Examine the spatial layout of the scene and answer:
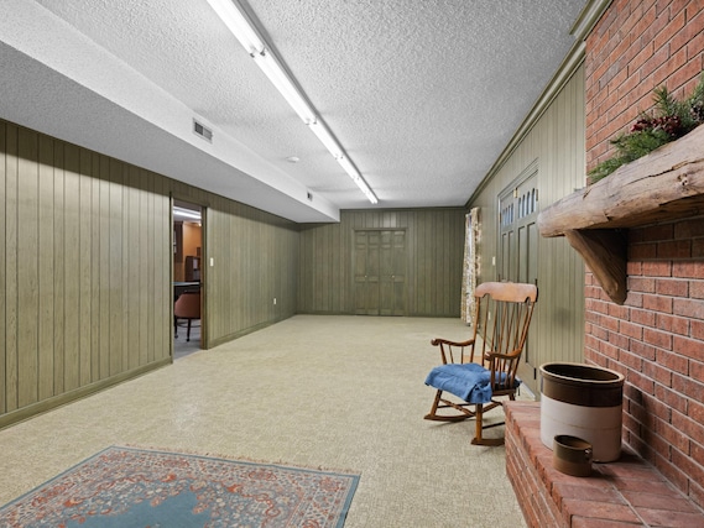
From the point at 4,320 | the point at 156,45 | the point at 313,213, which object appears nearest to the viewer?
the point at 156,45

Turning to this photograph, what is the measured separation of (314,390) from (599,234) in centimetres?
271

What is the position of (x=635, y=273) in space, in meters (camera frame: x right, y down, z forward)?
(1.19, 0.04, 1.81)

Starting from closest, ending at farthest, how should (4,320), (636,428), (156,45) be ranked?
(636,428), (156,45), (4,320)

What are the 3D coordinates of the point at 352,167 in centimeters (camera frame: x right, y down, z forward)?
(-1, -123, 532)

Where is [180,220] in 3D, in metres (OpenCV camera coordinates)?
(-4.30, -1.08, 10.29)

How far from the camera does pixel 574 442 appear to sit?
1.61 meters

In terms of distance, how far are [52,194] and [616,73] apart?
12.7ft

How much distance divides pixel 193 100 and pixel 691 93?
3.03m

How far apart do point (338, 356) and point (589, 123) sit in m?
3.73

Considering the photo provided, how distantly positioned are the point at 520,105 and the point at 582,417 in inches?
105

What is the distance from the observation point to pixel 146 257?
14.6 feet

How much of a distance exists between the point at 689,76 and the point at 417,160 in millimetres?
3767

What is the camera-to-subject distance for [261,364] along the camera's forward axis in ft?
15.7

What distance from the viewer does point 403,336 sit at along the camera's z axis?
21.7 ft

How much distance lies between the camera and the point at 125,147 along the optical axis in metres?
3.50

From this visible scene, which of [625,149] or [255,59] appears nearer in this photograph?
[625,149]

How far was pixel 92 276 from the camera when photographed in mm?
3705

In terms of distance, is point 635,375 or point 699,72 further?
point 635,375

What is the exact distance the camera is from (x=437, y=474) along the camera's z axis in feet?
7.51

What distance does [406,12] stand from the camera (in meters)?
2.19

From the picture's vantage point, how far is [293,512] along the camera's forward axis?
1.91m
